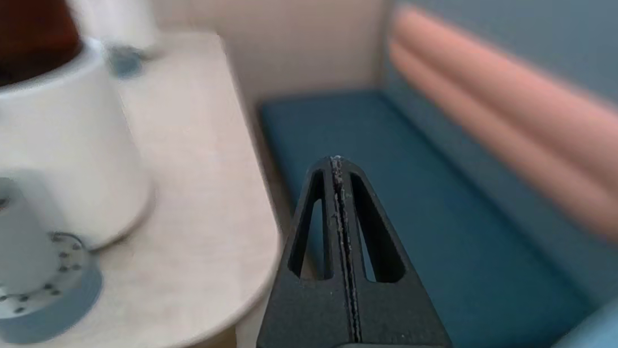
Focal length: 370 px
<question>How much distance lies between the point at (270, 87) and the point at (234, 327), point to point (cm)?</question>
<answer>122.8</answer>
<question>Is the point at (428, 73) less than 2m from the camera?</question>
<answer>Yep</answer>
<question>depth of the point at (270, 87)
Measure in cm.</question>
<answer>151.3</answer>
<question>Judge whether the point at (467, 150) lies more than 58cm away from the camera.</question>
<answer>Yep</answer>
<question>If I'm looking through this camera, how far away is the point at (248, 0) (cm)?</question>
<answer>129.6</answer>
